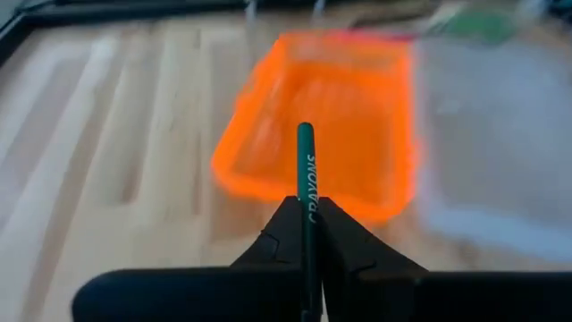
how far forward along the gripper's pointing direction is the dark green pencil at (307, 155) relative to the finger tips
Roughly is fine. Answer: 1 centimeter
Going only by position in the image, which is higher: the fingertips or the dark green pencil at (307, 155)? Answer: The dark green pencil at (307, 155)
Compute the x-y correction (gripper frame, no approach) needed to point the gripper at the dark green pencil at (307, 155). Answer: Left: 0.3 centimeters, up: 2.0 centimeters
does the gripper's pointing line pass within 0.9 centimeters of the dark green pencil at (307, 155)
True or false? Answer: False
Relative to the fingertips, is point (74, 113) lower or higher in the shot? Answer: Higher
